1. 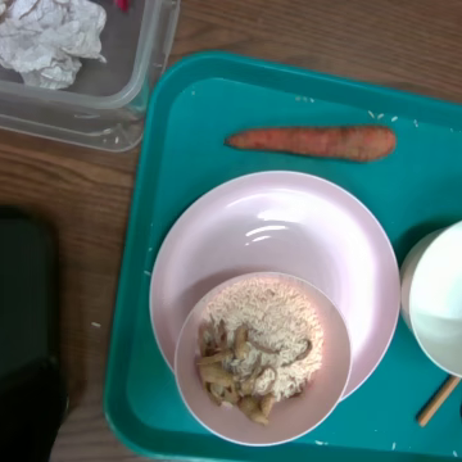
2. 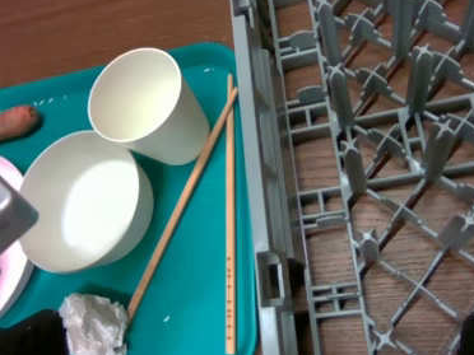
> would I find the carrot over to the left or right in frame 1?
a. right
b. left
a. right
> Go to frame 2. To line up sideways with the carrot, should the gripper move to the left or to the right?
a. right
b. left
b. left
